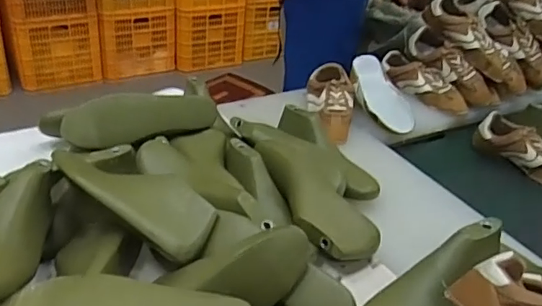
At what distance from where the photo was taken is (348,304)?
577 mm

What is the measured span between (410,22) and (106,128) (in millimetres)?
1130

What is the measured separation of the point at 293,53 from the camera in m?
1.598

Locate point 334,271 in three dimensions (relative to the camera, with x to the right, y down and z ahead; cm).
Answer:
(8.7, 16.3, 73.1)

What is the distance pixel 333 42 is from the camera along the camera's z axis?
1574 millimetres

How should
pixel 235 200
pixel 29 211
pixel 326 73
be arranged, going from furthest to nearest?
pixel 326 73 → pixel 235 200 → pixel 29 211

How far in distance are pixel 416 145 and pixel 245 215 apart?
0.643 metres

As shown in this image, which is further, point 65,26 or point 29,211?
point 65,26

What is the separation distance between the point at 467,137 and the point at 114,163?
770 mm

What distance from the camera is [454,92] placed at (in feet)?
3.886

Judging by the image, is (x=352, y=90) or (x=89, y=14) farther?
(x=89, y=14)

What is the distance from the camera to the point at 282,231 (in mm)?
575

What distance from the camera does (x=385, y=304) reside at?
0.580m

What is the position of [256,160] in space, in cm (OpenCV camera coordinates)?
(-2.2, 1.1, 78.9)

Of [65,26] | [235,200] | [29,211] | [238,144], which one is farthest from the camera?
[65,26]

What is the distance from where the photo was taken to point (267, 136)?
2.815 ft

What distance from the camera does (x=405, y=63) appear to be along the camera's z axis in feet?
4.133

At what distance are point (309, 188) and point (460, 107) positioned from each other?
22.04 inches

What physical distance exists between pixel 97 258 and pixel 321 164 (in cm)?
36.2

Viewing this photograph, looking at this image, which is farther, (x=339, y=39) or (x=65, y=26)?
(x=65, y=26)

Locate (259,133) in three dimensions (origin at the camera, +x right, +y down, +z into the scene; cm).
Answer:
(-1.9, -3.1, 86.5)

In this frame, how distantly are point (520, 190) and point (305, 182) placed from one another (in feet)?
1.735

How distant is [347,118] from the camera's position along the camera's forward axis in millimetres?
1034
